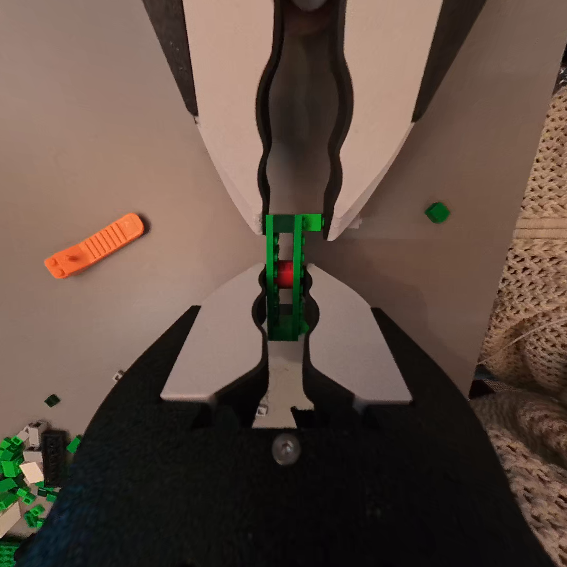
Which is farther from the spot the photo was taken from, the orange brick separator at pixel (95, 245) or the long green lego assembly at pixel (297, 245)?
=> The orange brick separator
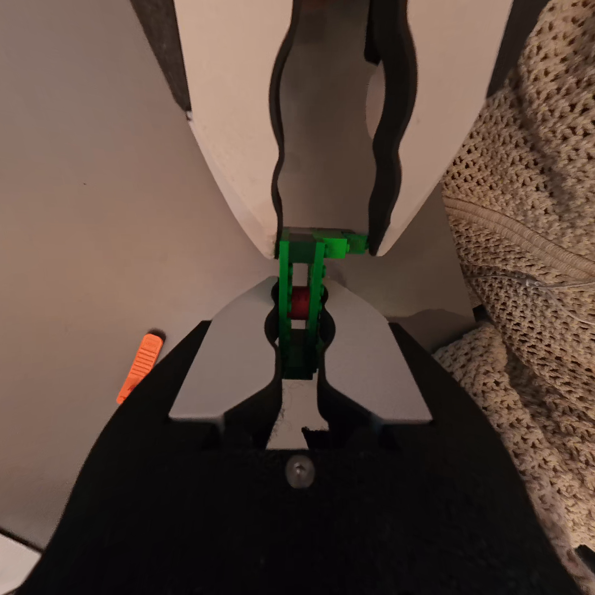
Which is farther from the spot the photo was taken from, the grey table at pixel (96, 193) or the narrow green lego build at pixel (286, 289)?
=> The grey table
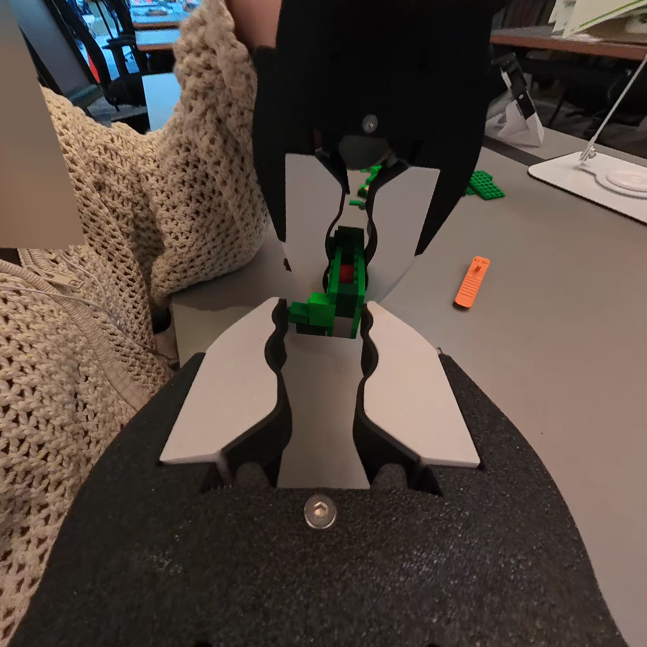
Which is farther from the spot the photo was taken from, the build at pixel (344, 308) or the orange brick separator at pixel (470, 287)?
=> The orange brick separator
